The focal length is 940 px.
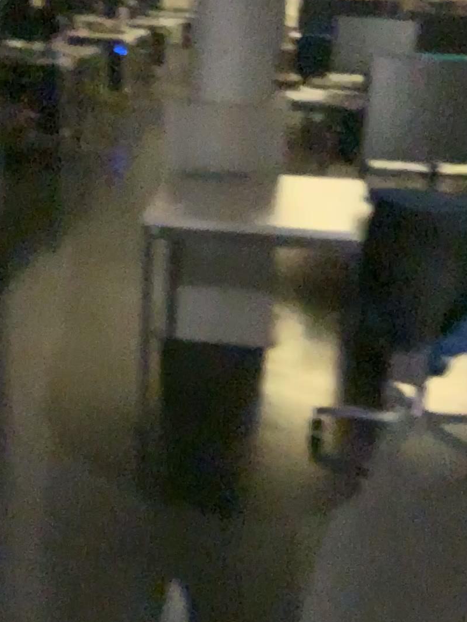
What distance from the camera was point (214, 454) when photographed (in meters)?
0.98

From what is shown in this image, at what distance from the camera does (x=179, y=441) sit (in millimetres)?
1007

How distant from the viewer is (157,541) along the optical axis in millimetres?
1047

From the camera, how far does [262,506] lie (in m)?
0.99
